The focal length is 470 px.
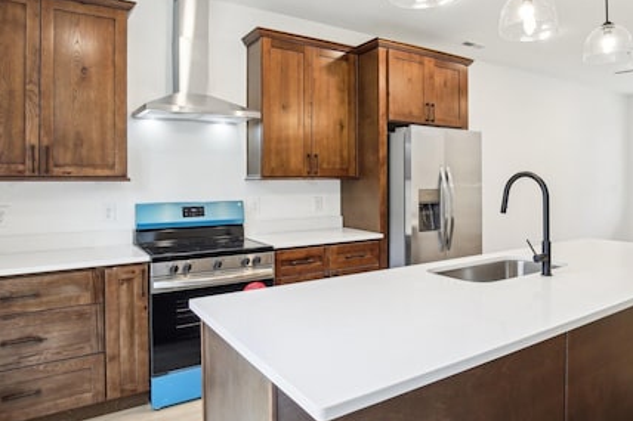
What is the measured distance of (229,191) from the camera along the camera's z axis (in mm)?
3601

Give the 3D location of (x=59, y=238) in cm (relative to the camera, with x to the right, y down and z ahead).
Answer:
(-153, 16, 307)

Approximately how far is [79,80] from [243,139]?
1.16 metres

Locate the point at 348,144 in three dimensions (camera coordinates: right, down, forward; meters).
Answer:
(0.26, -0.54, 3.78)

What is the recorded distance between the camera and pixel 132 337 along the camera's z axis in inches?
111

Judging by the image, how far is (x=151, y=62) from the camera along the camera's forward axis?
3.28m

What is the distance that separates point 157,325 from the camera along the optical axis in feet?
9.26

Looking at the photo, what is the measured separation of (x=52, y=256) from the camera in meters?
2.81

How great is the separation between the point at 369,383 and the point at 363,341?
0.80 feet

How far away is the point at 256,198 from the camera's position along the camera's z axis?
3720 millimetres

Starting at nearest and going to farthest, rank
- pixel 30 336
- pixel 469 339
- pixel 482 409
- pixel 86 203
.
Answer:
1. pixel 469 339
2. pixel 482 409
3. pixel 30 336
4. pixel 86 203

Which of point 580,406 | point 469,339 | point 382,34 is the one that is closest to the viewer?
point 469,339

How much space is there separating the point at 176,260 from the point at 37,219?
3.00ft

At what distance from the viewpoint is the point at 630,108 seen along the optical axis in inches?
263

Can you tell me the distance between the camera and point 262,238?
3486mm

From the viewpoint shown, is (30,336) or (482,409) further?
(30,336)

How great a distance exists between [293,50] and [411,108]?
1034 millimetres

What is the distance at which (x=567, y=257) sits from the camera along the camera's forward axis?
238cm

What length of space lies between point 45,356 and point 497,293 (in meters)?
2.26

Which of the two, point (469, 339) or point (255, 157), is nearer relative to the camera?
point (469, 339)

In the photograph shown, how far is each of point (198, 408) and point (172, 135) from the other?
1.75m

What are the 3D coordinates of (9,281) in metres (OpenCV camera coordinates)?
(-1.48, 0.33, 2.52)

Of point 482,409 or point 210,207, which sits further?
point 210,207
